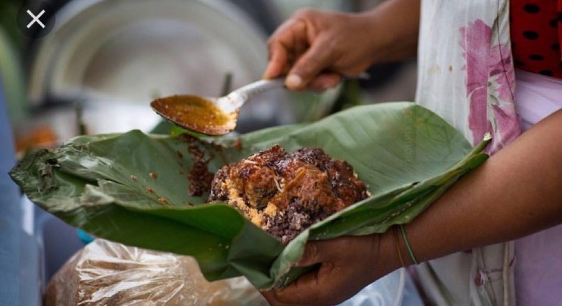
Question: Relative to the camera, is pixel (335, 62) farther off than the large green leaf wrapper? True or false?
Answer: true

Question: Find the depth of the cooked food portion. A rough figure will do.
Answer: It's roughly 85 centimeters from the lens.

Question: Between the cooked food portion at (288, 189) and the large green leaf wrapper at (220, 230), what's the distance? A rough figure will do.
Answer: My estimate is 8 centimeters.

Question: What depth would a depth sensor at the camera report for pixel (536, 172)? A rough figure will do.
Answer: The camera is 78 centimeters from pixel (536, 172).

Question: How far apart are pixel (536, 172) and pixel (335, 62) in real space, point to point? A rough figure will do.
Answer: approx 35 centimeters

Question: Between pixel (196, 149) and pixel (356, 230), which is at greater depth?
Answer: It would be pixel (196, 149).

